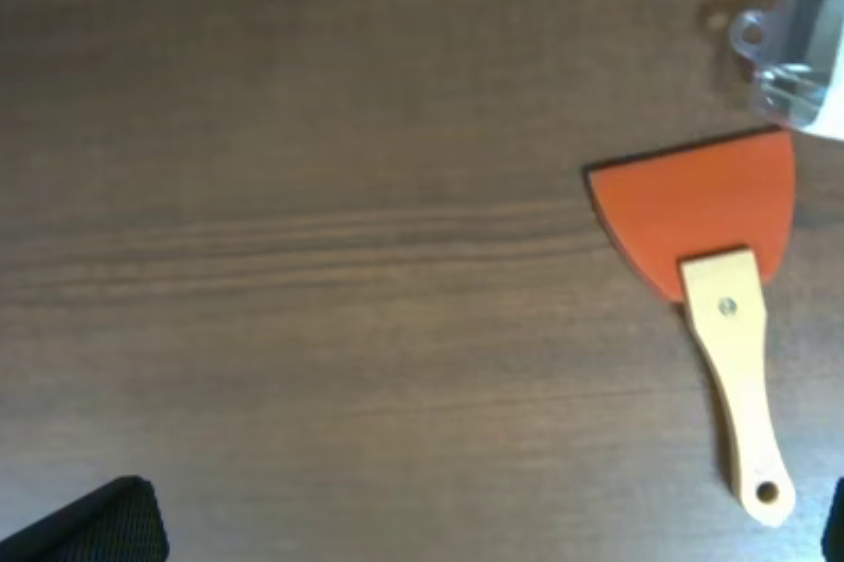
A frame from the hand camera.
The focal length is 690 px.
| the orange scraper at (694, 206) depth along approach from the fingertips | 24.3 centimetres |
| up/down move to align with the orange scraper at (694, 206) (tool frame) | 4.3 centimetres down |
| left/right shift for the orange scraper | 10.0 centimetres to the right |
